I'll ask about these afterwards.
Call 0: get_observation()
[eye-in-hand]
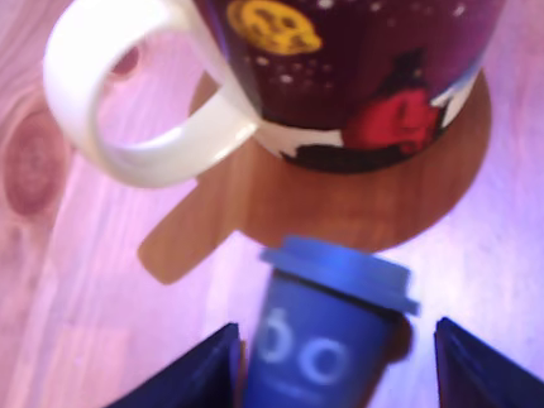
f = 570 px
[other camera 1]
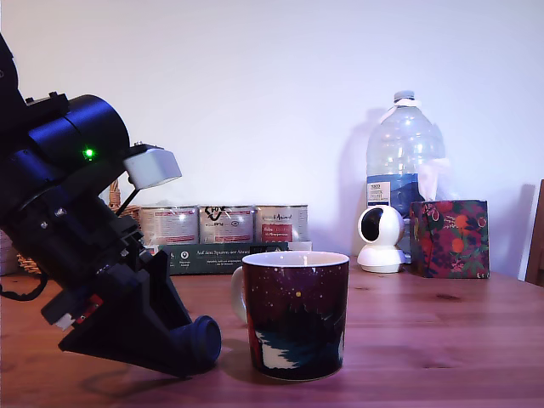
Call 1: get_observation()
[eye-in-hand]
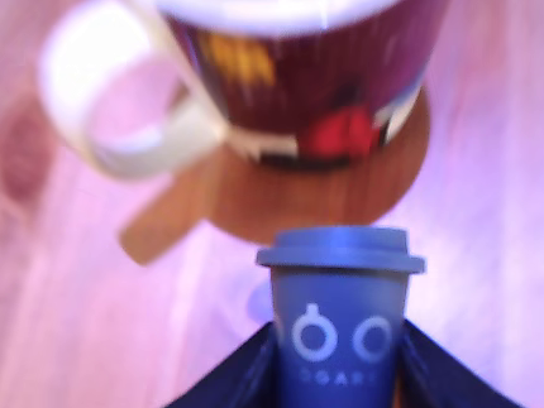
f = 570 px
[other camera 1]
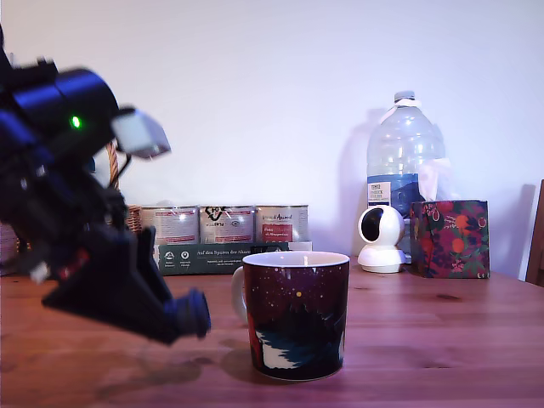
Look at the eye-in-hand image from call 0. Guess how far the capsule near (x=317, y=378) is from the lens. 112mm
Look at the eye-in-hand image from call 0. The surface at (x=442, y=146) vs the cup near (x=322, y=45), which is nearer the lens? the cup near (x=322, y=45)
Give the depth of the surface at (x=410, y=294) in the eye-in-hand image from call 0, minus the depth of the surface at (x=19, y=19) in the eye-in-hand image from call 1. -74mm
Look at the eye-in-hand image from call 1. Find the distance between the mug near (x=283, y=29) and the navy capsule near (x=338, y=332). 56mm
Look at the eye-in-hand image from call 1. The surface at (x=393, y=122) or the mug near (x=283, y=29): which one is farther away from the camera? the surface at (x=393, y=122)
